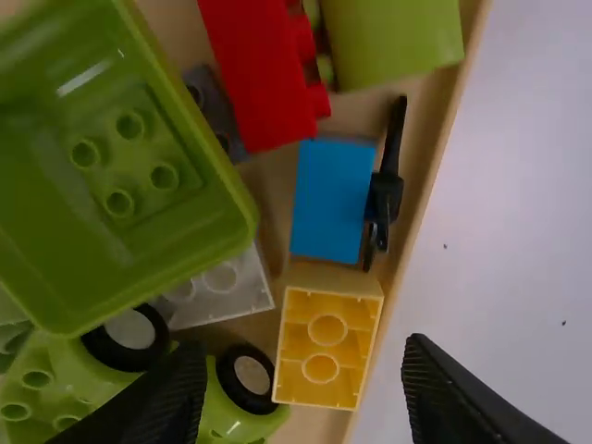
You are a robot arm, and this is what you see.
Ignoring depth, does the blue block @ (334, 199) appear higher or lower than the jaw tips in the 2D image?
The blue block @ (334, 199) is higher in the 2D image.
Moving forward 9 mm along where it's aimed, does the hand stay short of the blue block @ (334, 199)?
yes
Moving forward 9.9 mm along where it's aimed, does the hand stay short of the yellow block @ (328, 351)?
yes
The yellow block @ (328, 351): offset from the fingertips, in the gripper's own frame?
Go 8 mm right, 20 mm down and 22 mm forward.
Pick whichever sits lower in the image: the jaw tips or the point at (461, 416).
The point at (461, 416) is lower in the image.
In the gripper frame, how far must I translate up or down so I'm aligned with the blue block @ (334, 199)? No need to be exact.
Should be 36 mm up.
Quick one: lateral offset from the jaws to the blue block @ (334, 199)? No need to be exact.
It's 8 mm right.
